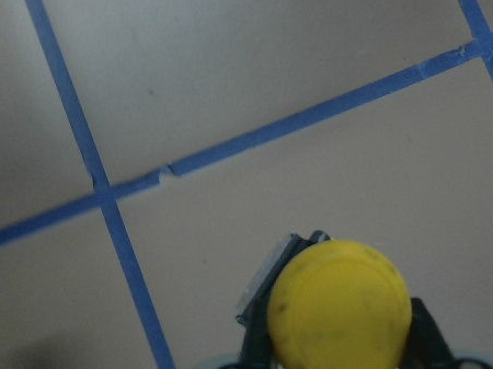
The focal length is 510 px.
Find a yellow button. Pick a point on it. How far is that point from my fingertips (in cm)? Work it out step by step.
Where the fingertips would meet: pixel (336, 331), depth ≈ 16.0 cm
Yellow button: pixel (339, 309), depth ≈ 13.8 cm
Forward = object depth − fingertip depth = 13.8 − 16.0 = -2.2 cm
Right of the fingertips ≈ -0.1 cm
Down from the fingertips ≈ -1.4 cm
Distance = √(forward² + right² + down²) = √((-2.2)² + (-0.1)² + (-1.4)²) = 2.6 cm
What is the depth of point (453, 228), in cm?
28.8
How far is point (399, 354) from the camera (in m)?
0.137
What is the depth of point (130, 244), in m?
0.303
